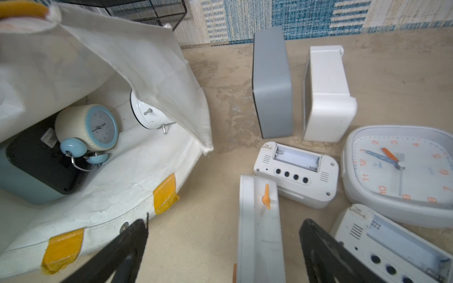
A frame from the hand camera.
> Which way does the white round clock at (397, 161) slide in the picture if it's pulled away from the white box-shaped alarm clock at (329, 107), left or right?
right
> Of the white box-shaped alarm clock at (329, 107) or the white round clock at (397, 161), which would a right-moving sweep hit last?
the white round clock
